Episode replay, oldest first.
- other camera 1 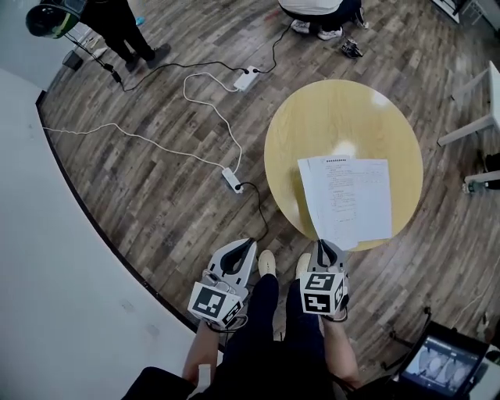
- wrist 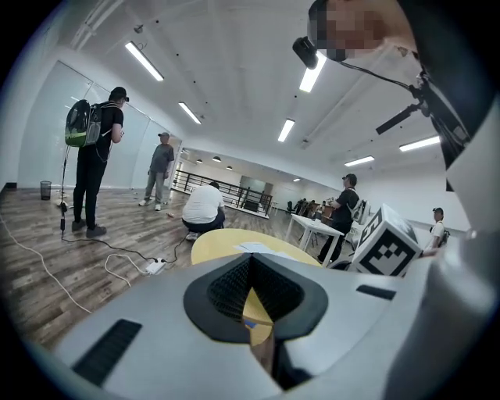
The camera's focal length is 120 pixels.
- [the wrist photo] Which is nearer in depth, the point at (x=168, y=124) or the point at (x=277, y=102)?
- The point at (x=277, y=102)
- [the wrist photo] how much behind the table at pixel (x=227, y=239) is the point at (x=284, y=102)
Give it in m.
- 2.27 m
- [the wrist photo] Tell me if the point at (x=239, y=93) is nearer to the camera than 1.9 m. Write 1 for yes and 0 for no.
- 0
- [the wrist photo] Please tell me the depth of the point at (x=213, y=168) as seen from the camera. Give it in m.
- 5.70 m
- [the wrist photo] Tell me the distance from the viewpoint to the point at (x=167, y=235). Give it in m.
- 1.49 m
